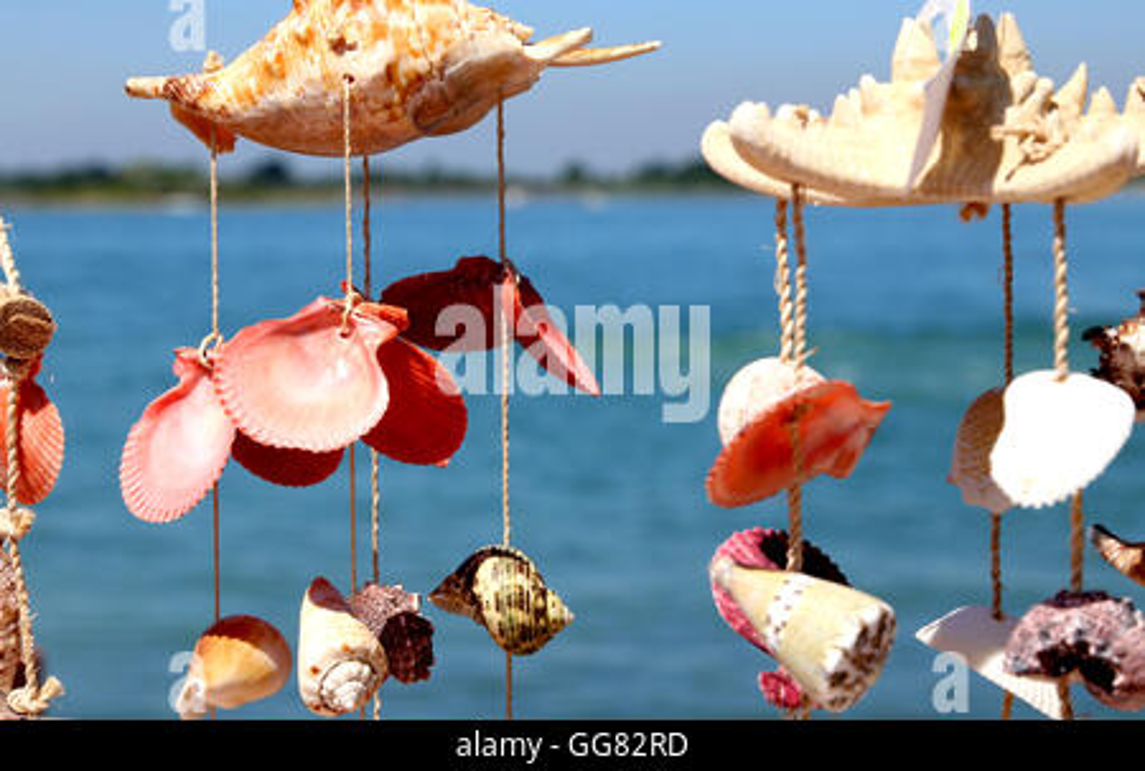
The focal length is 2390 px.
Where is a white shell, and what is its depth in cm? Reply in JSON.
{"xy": [991, 655], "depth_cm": 64.8}
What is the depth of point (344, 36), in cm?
67.0
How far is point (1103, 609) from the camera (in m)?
0.609
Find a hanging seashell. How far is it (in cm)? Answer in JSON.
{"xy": [970, 143], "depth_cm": 61.5}
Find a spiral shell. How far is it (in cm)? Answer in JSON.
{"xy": [505, 599], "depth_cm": 66.7}
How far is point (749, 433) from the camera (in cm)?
61.4
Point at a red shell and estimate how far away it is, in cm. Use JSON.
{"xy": [818, 444], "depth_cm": 62.8}
